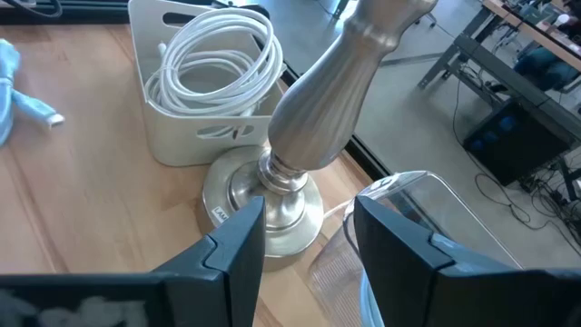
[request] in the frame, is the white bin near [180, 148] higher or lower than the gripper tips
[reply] Higher
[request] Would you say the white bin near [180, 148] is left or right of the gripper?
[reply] Left
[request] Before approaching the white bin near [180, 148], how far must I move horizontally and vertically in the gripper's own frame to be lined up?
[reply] Left 4.6 in and down 1.3 in
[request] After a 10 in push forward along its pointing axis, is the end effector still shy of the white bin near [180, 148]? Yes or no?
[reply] No
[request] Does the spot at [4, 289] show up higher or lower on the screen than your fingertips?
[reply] Lower
